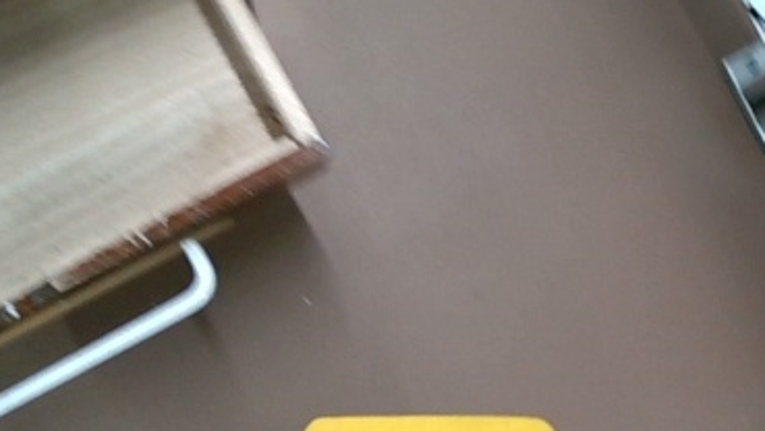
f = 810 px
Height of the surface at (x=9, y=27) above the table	12.7cm
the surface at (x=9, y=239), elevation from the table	12.2cm
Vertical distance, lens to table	57.7cm
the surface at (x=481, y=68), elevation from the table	0.0cm
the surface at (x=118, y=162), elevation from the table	12.2cm
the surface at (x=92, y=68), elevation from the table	12.4cm
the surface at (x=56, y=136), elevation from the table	12.3cm
